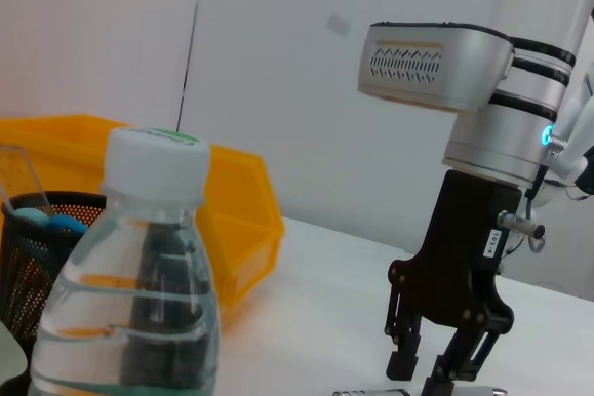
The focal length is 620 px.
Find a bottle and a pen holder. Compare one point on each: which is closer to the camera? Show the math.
Bottle: at (125, 358), depth: about 18.7 cm
Pen holder: at (34, 252), depth: about 31.8 cm
Compare the depths: 18.7 < 31.8
Closer to the camera: bottle
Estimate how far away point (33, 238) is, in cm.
31.5
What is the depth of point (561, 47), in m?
0.34
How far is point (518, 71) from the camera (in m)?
0.34
